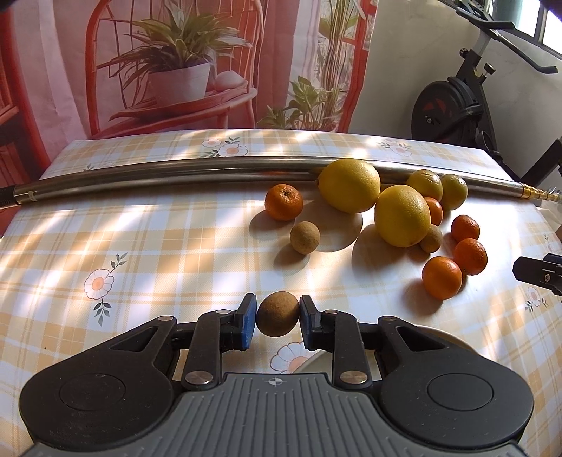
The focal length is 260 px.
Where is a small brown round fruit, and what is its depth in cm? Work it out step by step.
Position in the image: (278, 313)
Endpoints: (265, 334), (290, 293)
Span in pixels = √((290 − 265)² + (334 − 293)²) = 48 px
Physical span ≈ 2.6 cm
Distance from the camera = focal length × physical span / span in pixels = 260 × 2.6 / 48 = 14.1 cm
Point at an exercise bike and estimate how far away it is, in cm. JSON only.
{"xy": [451, 113], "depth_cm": 89.0}
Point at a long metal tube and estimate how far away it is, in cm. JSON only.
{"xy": [225, 168], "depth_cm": 26.2}
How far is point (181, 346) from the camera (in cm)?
9.0
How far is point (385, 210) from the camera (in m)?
0.22
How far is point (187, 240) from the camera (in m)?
0.22
